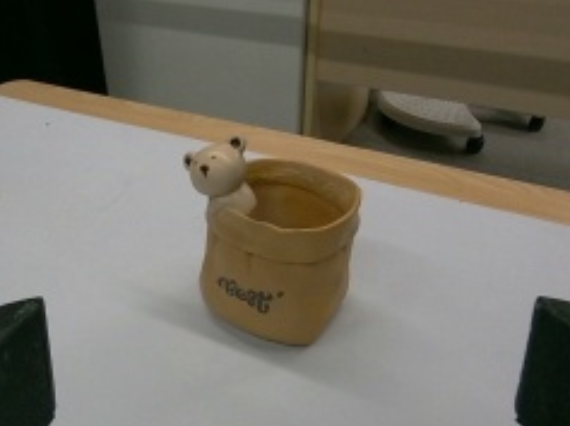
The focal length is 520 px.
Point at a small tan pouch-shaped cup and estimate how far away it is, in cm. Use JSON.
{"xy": [277, 251], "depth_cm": 24.4}
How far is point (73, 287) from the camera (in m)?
0.327
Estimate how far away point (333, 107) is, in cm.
166.1
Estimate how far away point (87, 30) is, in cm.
146.8
